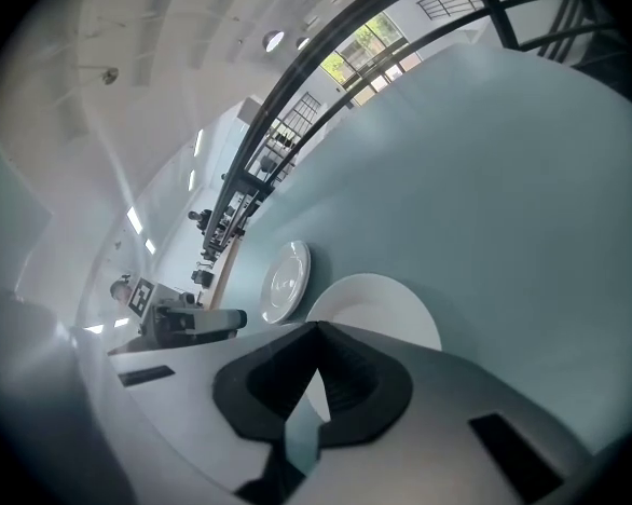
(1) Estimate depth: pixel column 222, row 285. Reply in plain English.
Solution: Pixel column 222, row 285 sits 115.9 centimeters from the camera.
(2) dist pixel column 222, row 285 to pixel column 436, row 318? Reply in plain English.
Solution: Between pixel column 222, row 285 and pixel column 436, row 318, the distance is 134.8 centimeters.
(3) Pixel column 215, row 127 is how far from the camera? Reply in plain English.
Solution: The distance between the lens and pixel column 215, row 127 is 418.1 centimeters.
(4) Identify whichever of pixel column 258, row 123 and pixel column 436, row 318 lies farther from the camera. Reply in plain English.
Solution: Measured from the camera, the farther of pixel column 258, row 123 and pixel column 436, row 318 is pixel column 258, row 123.
